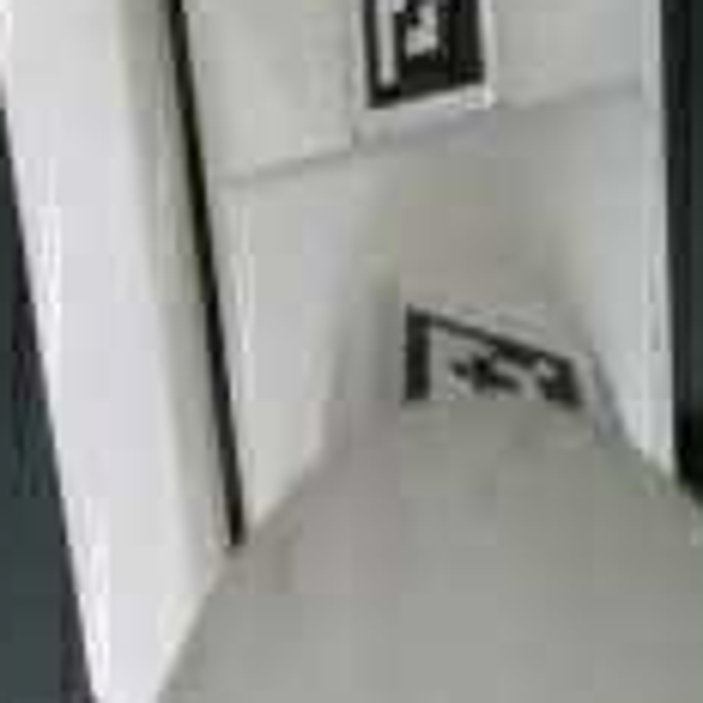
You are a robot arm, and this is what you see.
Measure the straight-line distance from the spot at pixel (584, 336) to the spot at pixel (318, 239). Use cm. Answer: 3.5 centimeters
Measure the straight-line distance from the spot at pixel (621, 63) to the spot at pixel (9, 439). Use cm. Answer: 12.8 centimeters
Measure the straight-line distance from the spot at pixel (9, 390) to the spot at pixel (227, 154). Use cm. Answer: 5.8 centimeters
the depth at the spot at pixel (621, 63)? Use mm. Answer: 165 millimeters
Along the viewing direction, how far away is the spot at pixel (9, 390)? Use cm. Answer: 19.9 centimeters
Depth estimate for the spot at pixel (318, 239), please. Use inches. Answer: 4.9 inches
